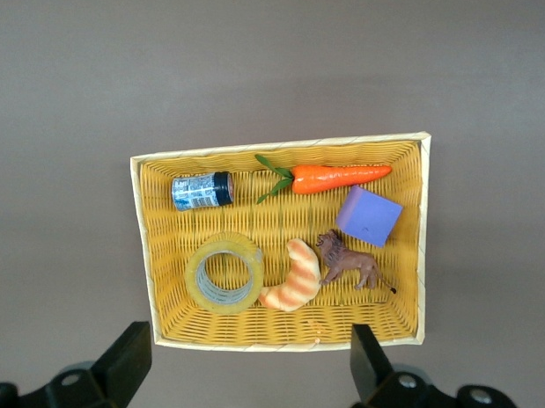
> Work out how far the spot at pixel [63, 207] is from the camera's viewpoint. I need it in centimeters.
roughly 53.6 centimeters
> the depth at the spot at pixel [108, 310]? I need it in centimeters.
roughly 55.9 centimeters
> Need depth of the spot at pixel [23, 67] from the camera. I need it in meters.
roughly 0.505 meters
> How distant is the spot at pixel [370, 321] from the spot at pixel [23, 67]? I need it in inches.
roughly 25.0 inches
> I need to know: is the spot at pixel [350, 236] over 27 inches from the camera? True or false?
false
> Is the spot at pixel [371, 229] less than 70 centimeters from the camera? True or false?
true
